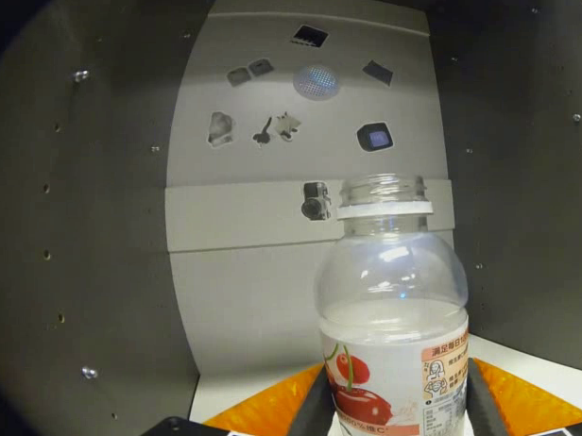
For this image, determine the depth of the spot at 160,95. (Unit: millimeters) around 264 millimeters
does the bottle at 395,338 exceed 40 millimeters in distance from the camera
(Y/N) Y
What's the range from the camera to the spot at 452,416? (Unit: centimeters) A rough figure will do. around 8 centimeters
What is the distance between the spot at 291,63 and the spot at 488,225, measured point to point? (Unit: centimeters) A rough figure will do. around 34 centimeters
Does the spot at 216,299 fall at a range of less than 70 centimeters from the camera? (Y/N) Y
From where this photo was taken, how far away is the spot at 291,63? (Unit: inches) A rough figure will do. around 14 inches
